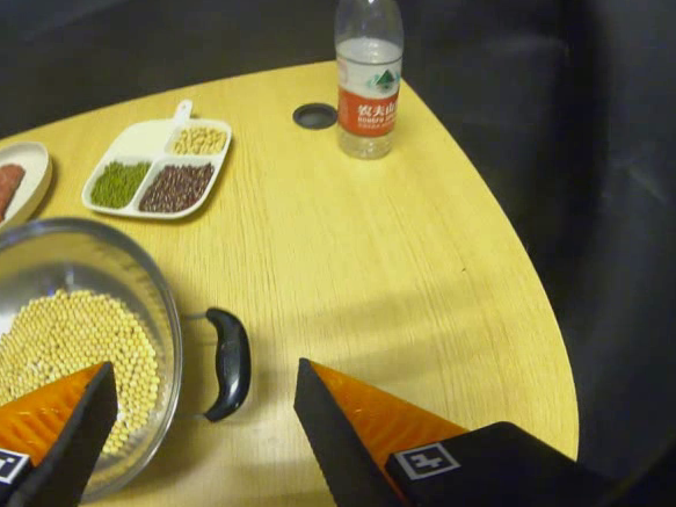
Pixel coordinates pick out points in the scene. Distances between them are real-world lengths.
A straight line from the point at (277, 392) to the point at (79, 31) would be 577 mm long.
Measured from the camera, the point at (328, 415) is 115 mm away.
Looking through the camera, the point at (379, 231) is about 333 mm away.
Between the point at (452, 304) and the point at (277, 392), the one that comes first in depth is the point at (277, 392).
